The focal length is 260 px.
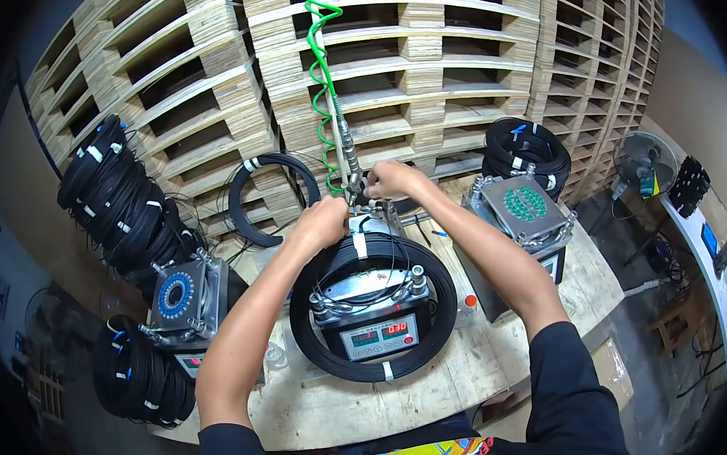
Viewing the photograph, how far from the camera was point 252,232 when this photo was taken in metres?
0.824

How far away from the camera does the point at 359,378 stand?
17.69 inches

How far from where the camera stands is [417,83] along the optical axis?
730mm

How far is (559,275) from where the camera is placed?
20.20 inches

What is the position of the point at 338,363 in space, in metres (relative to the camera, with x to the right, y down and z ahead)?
(-0.051, 0.270, 0.453)

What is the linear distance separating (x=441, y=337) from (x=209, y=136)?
0.904 m

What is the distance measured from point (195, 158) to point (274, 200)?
35.6cm

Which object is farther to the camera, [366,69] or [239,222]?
[239,222]

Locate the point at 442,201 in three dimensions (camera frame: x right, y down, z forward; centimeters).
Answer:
(11.4, -3.7, 35.9)

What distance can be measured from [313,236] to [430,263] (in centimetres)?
20.8

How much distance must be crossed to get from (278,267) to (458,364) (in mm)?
510

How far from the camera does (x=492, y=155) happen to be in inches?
29.54

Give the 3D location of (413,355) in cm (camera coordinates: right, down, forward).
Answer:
(10.0, 25.9, 46.3)

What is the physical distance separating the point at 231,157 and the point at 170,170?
25.0 centimetres

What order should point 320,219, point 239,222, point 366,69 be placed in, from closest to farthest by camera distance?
point 320,219 → point 366,69 → point 239,222

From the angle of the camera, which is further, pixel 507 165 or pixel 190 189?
pixel 190 189

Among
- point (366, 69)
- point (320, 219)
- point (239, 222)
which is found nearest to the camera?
point (320, 219)

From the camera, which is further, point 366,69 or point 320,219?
point 366,69

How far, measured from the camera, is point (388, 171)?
0.424 metres

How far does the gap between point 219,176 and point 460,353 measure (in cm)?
98.1

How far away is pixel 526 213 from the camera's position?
472 millimetres

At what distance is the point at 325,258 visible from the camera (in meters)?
0.418

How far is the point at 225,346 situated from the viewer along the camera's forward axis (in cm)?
24.1
